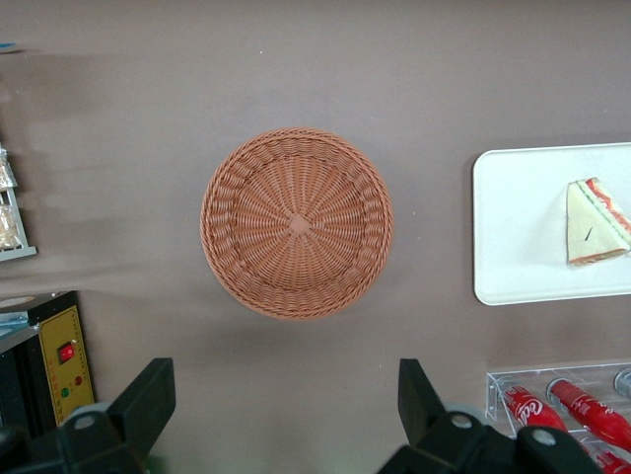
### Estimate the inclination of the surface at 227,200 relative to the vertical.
41 degrees

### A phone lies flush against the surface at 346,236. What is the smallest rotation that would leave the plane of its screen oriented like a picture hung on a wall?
87 degrees

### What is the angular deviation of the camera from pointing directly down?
7 degrees

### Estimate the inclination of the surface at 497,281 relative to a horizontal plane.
1 degree

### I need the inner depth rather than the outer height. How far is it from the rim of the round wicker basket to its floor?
1.8 in

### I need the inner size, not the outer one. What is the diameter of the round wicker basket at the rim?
10.7 in

